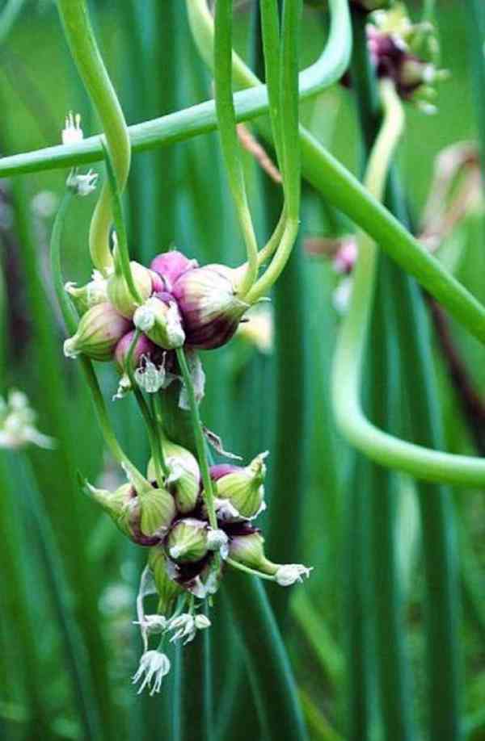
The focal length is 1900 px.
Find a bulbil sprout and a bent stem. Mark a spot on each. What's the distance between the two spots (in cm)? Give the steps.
Bulbil sprout: at (98, 333), depth ≈ 42.3 cm
Bent stem: at (198, 437), depth ≈ 41.8 cm
Offset in the image plane ≈ 3.2 cm
Depth offset = 42.3 − 41.8 = 0.5 cm
Total distance = √(offset in the image plane² + depth offset²) = √(3.2² + 0.5²) = 3.2 cm
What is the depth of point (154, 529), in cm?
43.0
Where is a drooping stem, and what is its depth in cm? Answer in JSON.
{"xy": [84, 361], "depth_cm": 43.6}
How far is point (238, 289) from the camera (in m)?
0.428
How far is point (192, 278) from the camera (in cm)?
42.7
